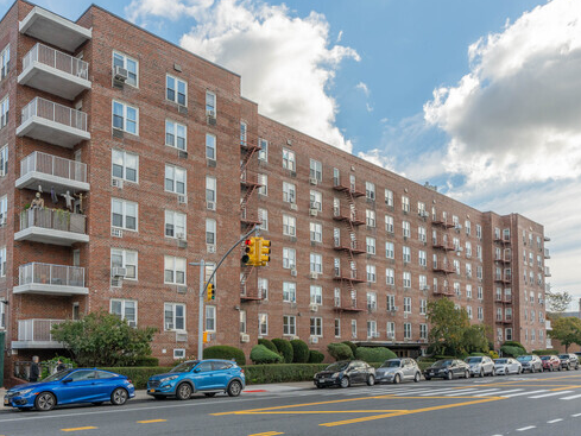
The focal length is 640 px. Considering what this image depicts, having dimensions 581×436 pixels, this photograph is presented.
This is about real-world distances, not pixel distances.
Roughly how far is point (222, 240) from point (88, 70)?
1216cm

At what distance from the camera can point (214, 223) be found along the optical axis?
3720cm

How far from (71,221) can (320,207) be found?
959 inches

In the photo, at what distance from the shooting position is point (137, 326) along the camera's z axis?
32.0 metres

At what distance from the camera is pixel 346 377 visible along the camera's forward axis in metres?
32.1

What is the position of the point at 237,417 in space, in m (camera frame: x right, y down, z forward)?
(-1.47, 5.47, 17.55)

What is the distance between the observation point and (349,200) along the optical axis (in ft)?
177

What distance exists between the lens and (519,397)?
25110 mm

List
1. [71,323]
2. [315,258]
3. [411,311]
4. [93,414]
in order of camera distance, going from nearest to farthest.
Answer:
[93,414]
[71,323]
[315,258]
[411,311]

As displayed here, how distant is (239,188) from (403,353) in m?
27.7

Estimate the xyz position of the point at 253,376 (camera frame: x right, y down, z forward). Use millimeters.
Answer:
(-1931, 8258, 33461)

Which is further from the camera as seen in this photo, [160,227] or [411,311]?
[411,311]

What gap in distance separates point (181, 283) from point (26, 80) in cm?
1316

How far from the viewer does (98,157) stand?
31507mm

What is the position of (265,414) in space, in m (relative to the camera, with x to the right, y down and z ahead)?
(-0.73, 5.68, 18.59)

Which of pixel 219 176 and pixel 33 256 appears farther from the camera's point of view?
pixel 219 176

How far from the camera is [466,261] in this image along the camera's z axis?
7252 centimetres

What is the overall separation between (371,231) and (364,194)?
11.8 ft

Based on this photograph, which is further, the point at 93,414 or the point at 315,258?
the point at 315,258

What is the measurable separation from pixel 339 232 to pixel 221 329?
18894 mm

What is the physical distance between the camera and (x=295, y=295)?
4717cm

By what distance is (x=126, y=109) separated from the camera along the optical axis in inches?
1307

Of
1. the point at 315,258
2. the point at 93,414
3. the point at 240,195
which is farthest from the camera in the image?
the point at 315,258
